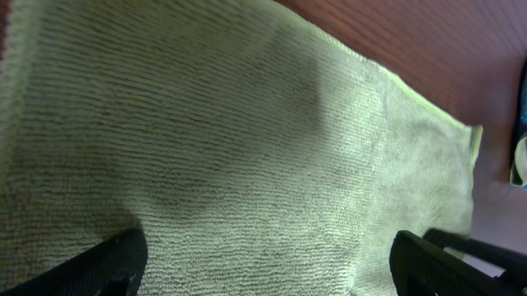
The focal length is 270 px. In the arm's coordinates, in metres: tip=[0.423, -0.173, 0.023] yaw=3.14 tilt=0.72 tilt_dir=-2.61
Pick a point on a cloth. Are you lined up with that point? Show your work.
Cloth: pixel (206, 127)
Spot straight below the gripper: (221, 216)
Error right in the picture ~ -0.007 m
Error up in the picture ~ 0.041 m
Picture right, in the arm's axes = (cos(yaw), sin(yaw)) = (cos(3.14), sin(3.14)) = (-1.000, 0.002)
Picture up, in the arm's axes = (-sin(yaw), cos(yaw)) = (-0.002, -1.000)
Move = error right * picture right + error up * picture up = -0.007 * (-1.000, 0.002) + 0.041 * (-0.002, -1.000) = (0.007, -0.041) m
Goal = tip + move = (0.423, -0.173) + (0.007, -0.041) = (0.430, -0.214) m
Distance to move = sqrt(0.007**2 + (-0.041)**2) = 0.042 m
Lined up (within 0.02 m)? 0.042 >= 0.02, so no
